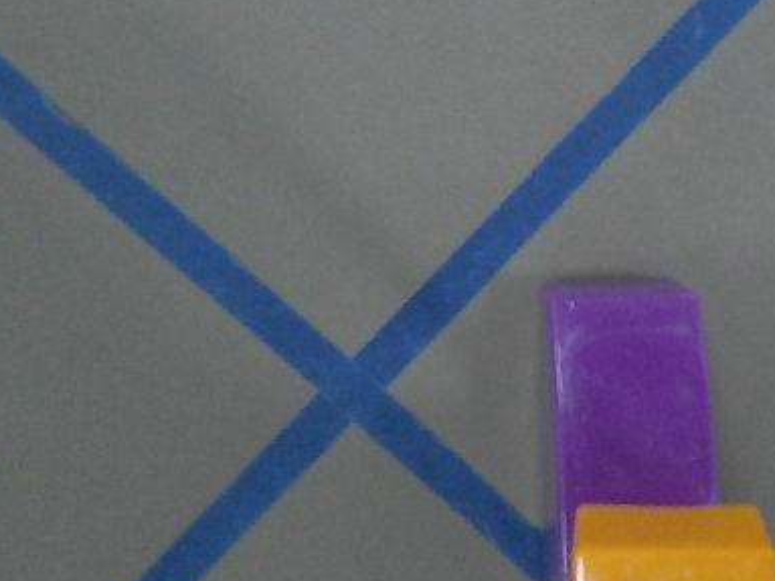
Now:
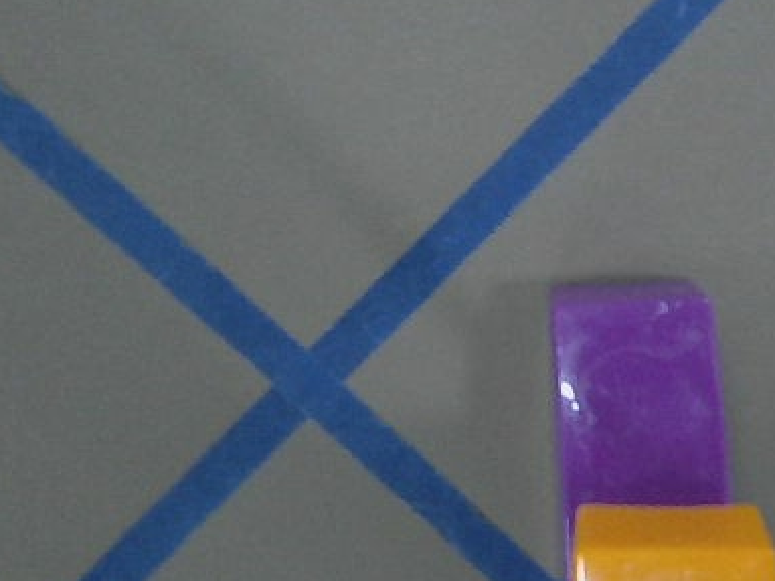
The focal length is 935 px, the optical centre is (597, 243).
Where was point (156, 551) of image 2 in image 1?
[213, 549]
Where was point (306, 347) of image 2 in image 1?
[350, 356]
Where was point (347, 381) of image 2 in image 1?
[388, 388]
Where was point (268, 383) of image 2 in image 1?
[315, 391]
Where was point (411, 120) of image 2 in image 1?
[445, 142]
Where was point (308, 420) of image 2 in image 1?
[353, 424]
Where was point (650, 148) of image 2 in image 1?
[670, 164]
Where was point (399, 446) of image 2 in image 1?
[438, 447]
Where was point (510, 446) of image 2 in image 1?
[542, 446]
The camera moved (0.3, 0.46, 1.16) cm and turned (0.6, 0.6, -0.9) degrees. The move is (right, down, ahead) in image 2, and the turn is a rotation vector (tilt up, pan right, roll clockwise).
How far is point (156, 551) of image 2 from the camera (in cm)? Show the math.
In image 1: (213, 549)
Lens distortion: small
Without the rotation = (213, 549) rotated by (-0.6, -0.6, 0.9) degrees = (195, 555)
Disparity in x = 195 − 156 = 39 px
Pixels from centre = 195 − 597 = -402 px
Depth = (focal length × move right − pixels from centre × move ahead) / disparity = (935 × 0.3 − (-402) × 1.16) / 39 = (280.5 − (-466.32)) / 39 = 746.82 / 39 = 19.1 cm
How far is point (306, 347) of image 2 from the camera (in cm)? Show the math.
In image 1: (350, 356)
Lens distortion: small
Without the rotation = (350, 356) rotated by (-0.6, -0.6, 0.9) degrees = (337, 362)
Disparity in x = 337 − 306 = 31 px
Pixels from centre = 337 − 597 = -260 px
Depth = (focal length × move right − pixels from centre × move ahead) / disparity = (935 × 0.3 − (-260) × 1.16) / 31 = (280.5 − (-301.6)) / 31 = 582.1 / 31 = 18.8 cm
